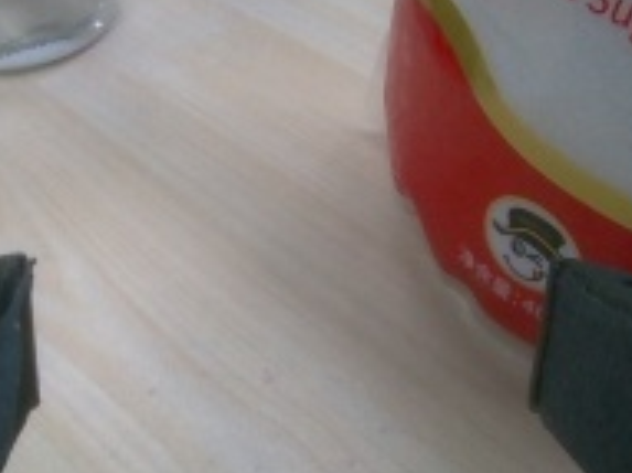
[INFO] distance camera to the spot at pixel x=77, y=114 (meters): 0.231
[INFO] the spot at pixel x=77, y=114–the spot at pixel x=339, y=186 distance (meters): 0.091
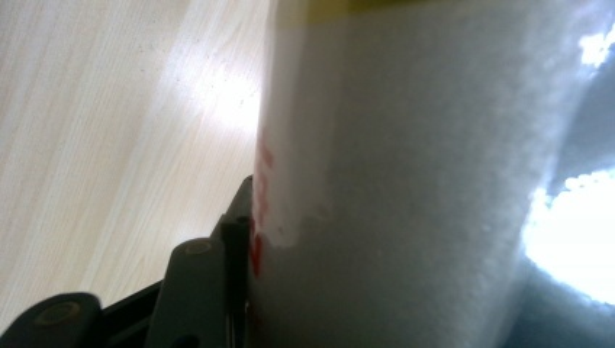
[INFO] distance camera to the spot at pixel x=231, y=54 (meters): 0.296
[INFO] the spot at pixel x=139, y=125–the spot at pixel x=231, y=54 distance (meters): 0.119
